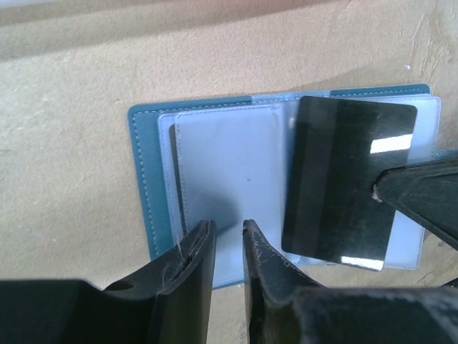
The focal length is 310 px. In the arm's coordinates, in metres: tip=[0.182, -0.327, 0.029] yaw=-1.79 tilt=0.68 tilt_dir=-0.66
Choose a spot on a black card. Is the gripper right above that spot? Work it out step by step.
Black card: at (354, 132)
Spot straight below the gripper: (223, 220)
Error right in the image ≈ 0.062 m
Error up in the image ≈ 0.044 m
Image right, in the arm's axes = (cos(yaw), sin(yaw)) = (cos(-1.79), sin(-1.79)) = (-0.217, -0.976)
Image up, in the arm's axes = (-sin(yaw), cos(yaw)) = (0.976, -0.217)
Move = error right × image right + error up × image up = 0.062 × (-0.217, -0.976) + 0.044 × (0.976, -0.217) = (0.029, -0.070) m
New position = tip + move = (0.182, -0.327) + (0.029, -0.070) = (0.211, -0.397) m
Length of the move = √(0.029² + (-0.070)²) = 0.076 m
Lined up (within 0.02 m)? 0.076 ≥ 0.02, so no
